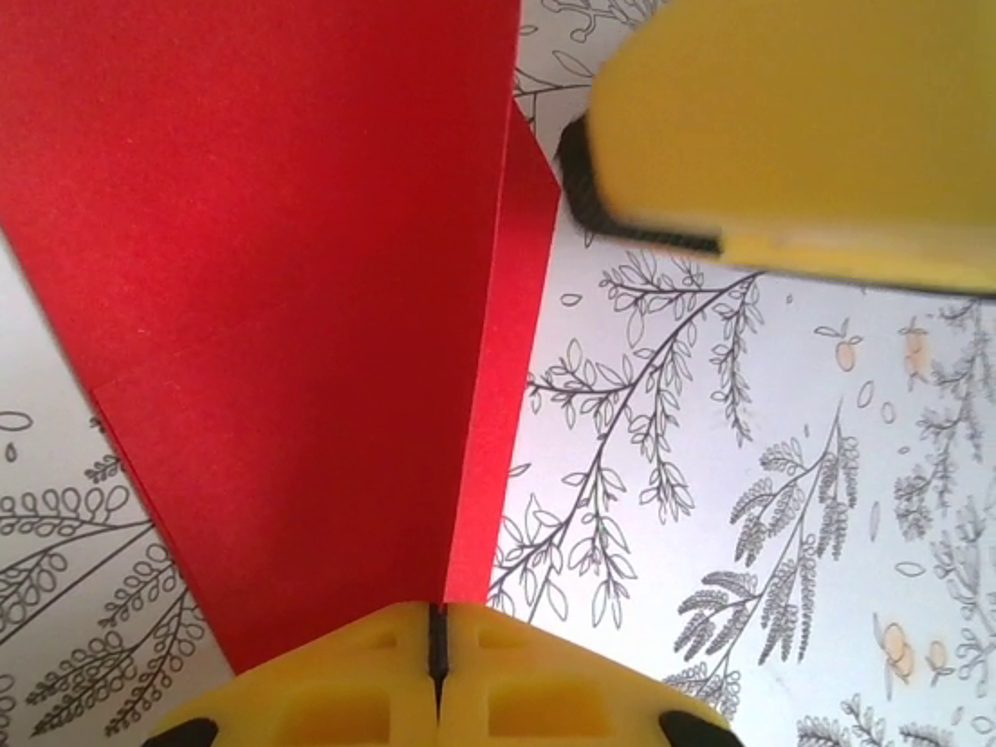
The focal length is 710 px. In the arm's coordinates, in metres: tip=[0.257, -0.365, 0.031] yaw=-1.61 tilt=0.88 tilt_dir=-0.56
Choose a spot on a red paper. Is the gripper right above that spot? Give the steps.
Red paper: at (231, 148)
Spot straight below the gripper: (385, 631)
Error right in the picture ≈ -0.029 m
Error up in the picture ≈ 0.071 m
Picture right, in the arm's axes = (cos(yaw), sin(yaw)) = (cos(-1.61), sin(-1.61)) = (-0.039, -0.999)
Picture up, in the arm's axes = (-sin(yaw), cos(yaw)) = (0.999, -0.039)
Move = error right · picture right + error up · picture up = -0.029 · (-0.039, -0.999) + 0.071 · (0.999, -0.039) = (0.072, 0.026) m
Target = tip + move = (0.257, -0.365) + (0.072, 0.026) = (0.329, -0.339) m
Length of the move = √(0.072² + 0.026²) = 0.077 m
Lined up (within 0.02 m)? 0.077 ≥ 0.02, so no
